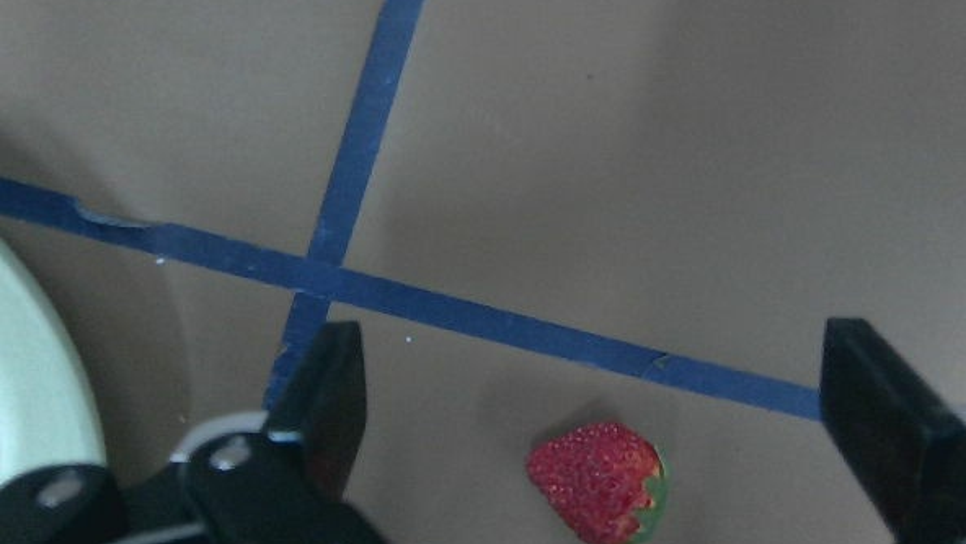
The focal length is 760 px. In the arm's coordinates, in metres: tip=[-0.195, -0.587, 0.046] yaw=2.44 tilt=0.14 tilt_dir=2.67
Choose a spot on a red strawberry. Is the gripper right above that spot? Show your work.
Red strawberry: pixel (599, 472)
Going straight down, the gripper lands at: (553, 264)
Error right in the picture ≈ 0.009 m
Error up in the picture ≈ -0.053 m
Picture right, in the arm's axes = (cos(yaw), sin(yaw)) = (cos(2.44), sin(2.44)) = (-0.764, 0.645)
Picture up, in the arm's axes = (-sin(yaw), cos(yaw)) = (-0.645, -0.764)
Move = error right × picture right + error up × picture up = 0.009 × (-0.764, 0.645) + (-0.053) × (-0.645, -0.764) = (0.027, 0.046) m
Target = tip + move = (-0.195, -0.587) + (0.027, 0.046) = (-0.168, -0.541) m
Distance to move = √(0.027² + 0.046²) = 0.053 m
Lined up (within 0.02 m)? 0.053 ≥ 0.02, so no
